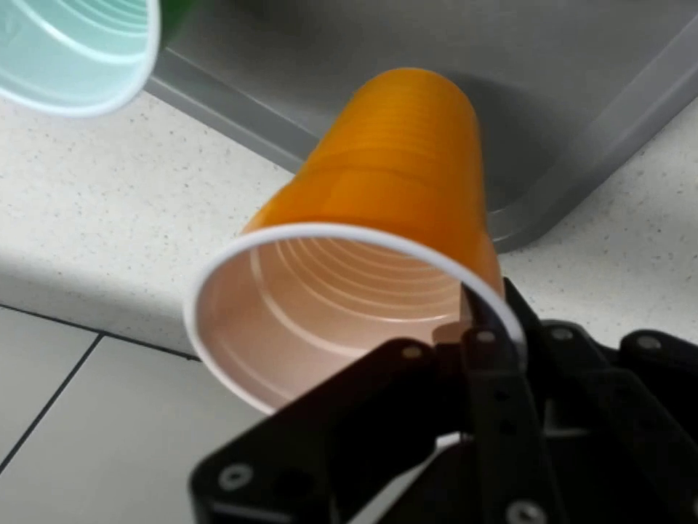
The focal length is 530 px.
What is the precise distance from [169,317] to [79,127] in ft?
0.584

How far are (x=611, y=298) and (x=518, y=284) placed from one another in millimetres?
59

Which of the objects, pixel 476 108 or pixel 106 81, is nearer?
pixel 106 81

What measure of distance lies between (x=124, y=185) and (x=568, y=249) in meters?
0.293

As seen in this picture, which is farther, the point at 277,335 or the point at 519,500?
the point at 277,335

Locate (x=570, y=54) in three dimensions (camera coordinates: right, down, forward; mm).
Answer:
(101, -95, 234)

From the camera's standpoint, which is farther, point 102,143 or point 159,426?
point 159,426

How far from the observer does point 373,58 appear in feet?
0.855

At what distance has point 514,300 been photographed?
143 millimetres

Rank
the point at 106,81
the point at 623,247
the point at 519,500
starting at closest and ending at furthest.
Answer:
the point at 519,500, the point at 106,81, the point at 623,247

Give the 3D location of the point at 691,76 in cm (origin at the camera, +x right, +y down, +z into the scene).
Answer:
(14.5, -7.8, 21.2)

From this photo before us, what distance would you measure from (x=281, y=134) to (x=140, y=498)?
0.301 metres

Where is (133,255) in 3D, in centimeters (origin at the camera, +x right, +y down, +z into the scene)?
(-16.3, -0.5, 42.0)

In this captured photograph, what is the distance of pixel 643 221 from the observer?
0.285 meters

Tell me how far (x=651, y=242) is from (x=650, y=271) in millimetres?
23

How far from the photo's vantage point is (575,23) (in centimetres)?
22.5

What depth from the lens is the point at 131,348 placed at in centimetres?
50.0

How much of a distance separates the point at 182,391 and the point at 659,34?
1.433ft

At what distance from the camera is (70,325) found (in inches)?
20.14

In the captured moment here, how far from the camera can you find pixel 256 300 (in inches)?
7.02

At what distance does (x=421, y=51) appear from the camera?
252mm

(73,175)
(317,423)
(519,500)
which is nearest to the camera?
(519,500)

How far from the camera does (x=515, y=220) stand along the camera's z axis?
0.293 m
